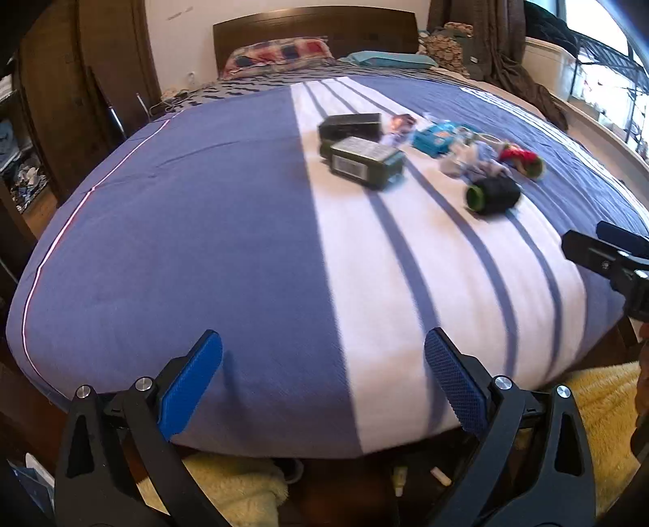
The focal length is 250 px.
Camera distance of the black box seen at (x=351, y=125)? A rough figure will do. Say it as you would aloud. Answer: twenty-four centimetres
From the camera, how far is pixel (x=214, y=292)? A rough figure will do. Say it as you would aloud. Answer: fourteen centimetres
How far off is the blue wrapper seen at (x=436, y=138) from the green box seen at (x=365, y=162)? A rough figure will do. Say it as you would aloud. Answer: twelve centimetres
